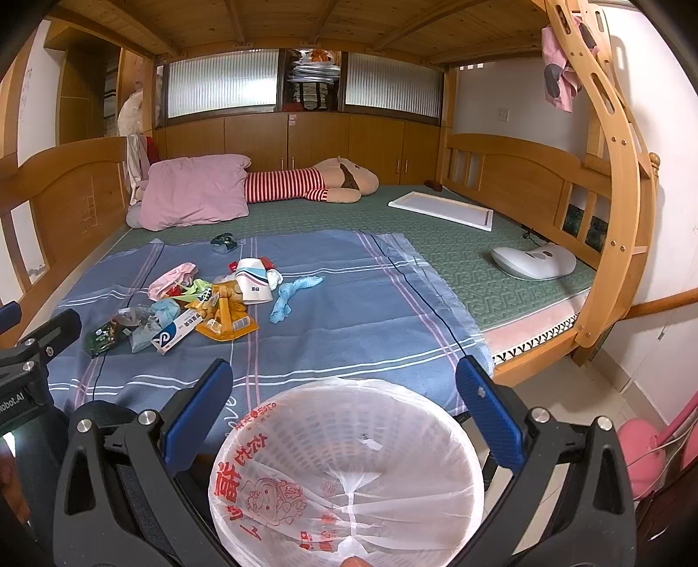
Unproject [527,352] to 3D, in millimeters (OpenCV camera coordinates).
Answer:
(393, 149, 471)

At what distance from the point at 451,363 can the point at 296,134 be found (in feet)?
4.960

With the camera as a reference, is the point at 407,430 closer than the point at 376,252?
Yes

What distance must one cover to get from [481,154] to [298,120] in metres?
1.114

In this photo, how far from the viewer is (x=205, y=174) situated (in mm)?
1028

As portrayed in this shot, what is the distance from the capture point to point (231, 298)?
1.491 ft

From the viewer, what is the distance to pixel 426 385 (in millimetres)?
398

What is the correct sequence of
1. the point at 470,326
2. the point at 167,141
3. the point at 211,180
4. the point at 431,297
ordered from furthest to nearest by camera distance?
the point at 167,141 → the point at 211,180 → the point at 431,297 → the point at 470,326

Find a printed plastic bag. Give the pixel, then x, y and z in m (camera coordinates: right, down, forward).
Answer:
[345, 471], at (0.000, 0.335, 0.394)

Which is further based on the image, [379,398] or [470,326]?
[470,326]

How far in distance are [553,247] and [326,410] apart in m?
0.972

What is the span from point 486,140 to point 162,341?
1.708 meters

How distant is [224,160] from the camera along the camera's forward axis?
111.6 cm

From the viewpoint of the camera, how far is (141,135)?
94.7cm

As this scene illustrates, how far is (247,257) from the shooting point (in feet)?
2.356

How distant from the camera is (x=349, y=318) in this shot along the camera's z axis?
512 mm

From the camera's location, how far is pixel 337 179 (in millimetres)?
1269

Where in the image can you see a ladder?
[615,218]

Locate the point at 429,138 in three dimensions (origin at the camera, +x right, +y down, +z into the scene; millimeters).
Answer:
(590, -1029, 1636)
